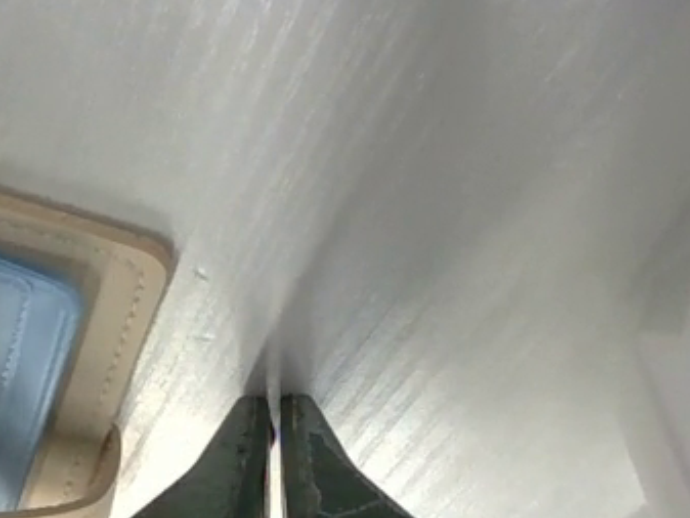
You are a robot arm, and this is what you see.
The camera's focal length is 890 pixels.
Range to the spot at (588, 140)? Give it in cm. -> about 11.7 centimetres
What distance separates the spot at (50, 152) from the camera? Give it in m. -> about 0.113 metres
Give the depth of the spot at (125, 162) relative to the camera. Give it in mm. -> about 115 millimetres
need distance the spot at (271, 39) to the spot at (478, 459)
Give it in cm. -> about 8.6 centimetres
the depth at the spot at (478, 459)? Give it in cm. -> about 15.7 centimetres
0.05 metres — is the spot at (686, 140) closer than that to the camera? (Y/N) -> N
